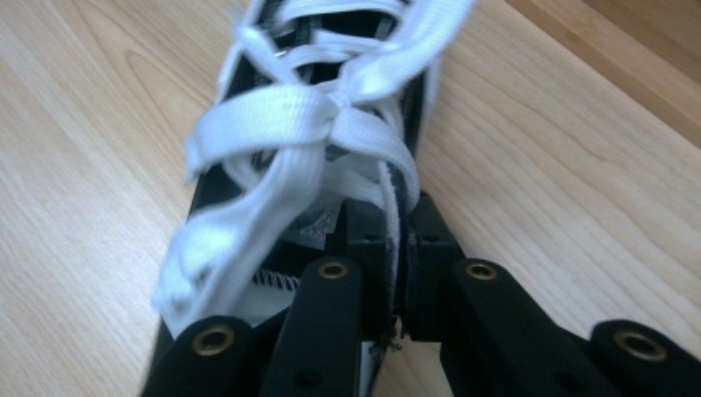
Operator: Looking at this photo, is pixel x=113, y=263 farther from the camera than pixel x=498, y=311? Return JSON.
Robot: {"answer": true}
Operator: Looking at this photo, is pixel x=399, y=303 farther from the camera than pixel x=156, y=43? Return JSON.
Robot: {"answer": false}
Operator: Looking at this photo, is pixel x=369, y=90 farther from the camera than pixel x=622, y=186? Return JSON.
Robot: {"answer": false}
